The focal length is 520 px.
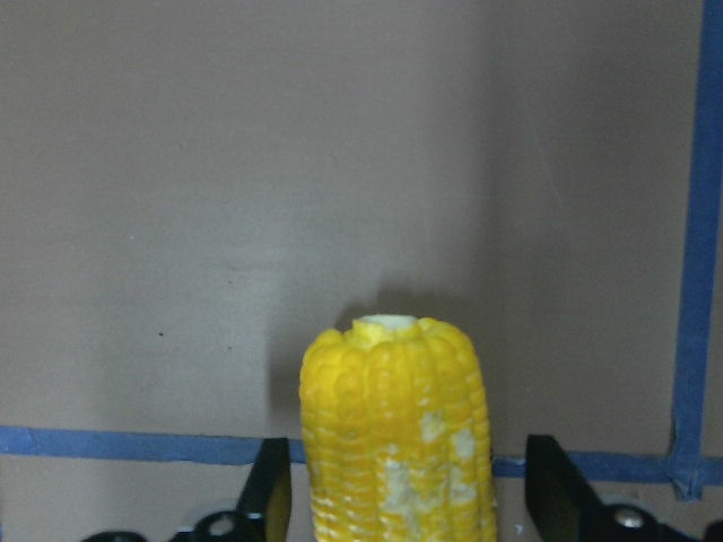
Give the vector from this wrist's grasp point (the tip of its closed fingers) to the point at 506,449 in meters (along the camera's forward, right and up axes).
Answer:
(0.011, 0.034, -0.001)

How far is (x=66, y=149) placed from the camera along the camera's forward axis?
0.547ft

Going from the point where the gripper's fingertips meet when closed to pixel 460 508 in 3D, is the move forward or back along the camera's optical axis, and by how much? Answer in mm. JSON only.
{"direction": "back", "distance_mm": 26}

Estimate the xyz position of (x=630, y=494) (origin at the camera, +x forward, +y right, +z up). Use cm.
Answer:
(17.1, 8.7, -7.4)

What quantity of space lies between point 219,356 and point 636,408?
5.36 inches

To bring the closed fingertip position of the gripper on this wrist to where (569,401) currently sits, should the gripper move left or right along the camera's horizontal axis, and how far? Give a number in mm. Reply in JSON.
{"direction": "right", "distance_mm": 54}

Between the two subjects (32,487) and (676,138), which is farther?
(32,487)

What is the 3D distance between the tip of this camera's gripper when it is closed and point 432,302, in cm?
5.0

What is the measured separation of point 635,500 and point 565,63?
0.464 feet

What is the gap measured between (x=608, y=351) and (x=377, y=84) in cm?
11.1

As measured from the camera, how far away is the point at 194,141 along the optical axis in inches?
6.49

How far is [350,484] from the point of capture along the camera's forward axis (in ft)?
0.44

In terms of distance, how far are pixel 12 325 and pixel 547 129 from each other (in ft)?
0.60

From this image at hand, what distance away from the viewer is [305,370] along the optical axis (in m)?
0.14

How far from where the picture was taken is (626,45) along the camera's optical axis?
0.513ft

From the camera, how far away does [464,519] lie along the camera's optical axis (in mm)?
135

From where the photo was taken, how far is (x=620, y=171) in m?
0.16

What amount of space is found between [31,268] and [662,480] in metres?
0.22

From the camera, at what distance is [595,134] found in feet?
0.52

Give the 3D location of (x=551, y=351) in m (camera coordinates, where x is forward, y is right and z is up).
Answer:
(0.167, 0.059, -0.026)

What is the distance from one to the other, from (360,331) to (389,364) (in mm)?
14

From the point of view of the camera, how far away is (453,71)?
0.16 meters

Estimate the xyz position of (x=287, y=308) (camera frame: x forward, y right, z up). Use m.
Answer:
(0.169, -0.026, -0.013)
